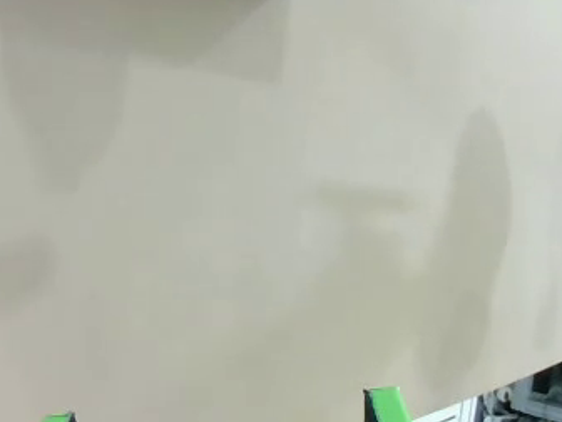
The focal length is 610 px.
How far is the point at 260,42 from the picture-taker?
1.390 feet

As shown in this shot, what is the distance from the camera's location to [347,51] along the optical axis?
48.4cm

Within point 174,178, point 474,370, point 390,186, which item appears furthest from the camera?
point 474,370

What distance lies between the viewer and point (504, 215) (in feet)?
2.212

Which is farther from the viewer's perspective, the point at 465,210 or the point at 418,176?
the point at 465,210

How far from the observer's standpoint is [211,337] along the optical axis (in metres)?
0.411

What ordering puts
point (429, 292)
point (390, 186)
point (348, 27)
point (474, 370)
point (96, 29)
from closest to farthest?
point (96, 29), point (348, 27), point (390, 186), point (429, 292), point (474, 370)

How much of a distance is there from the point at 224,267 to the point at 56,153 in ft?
0.472

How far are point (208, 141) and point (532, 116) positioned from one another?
0.484 metres

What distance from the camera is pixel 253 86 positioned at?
1.385 ft

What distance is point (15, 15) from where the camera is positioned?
0.307 metres

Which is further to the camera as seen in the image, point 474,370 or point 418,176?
point 474,370

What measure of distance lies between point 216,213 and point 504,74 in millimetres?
423

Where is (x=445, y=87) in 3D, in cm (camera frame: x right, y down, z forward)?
(16.3, -12.1, 57.9)

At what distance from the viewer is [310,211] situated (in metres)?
0.466

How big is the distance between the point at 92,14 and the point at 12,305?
0.178m

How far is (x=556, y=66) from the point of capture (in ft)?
2.490

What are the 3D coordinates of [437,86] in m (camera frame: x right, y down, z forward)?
(0.152, -0.121, 0.569)

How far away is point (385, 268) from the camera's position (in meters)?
0.534

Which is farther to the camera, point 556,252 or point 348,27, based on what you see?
point 556,252

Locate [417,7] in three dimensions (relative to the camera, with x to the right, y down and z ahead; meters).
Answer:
(0.131, -0.191, 0.543)

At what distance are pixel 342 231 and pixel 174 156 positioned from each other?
6.61 inches
